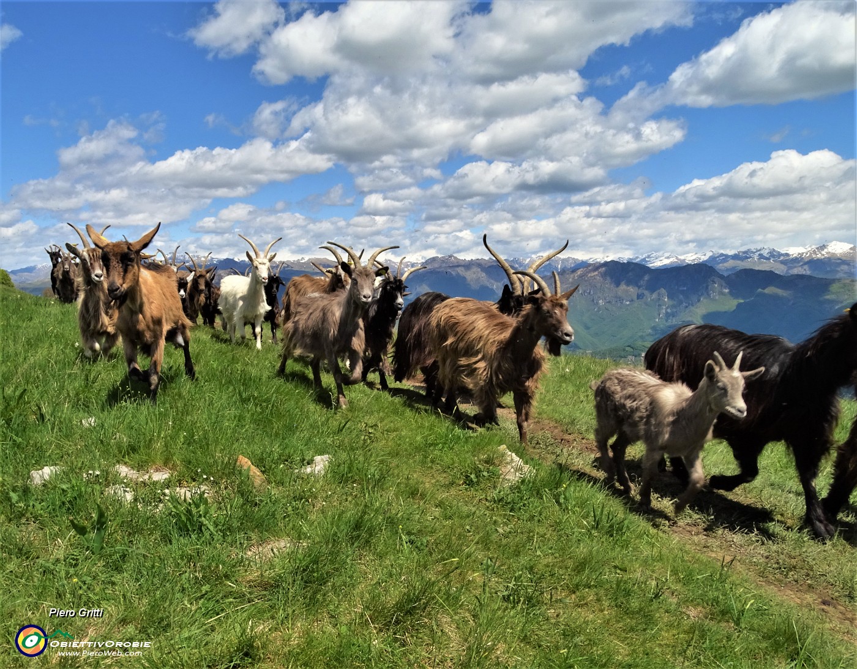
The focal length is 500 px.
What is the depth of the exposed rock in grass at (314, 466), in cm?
486.3
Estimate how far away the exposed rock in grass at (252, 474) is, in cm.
435.9
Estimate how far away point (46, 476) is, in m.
3.787
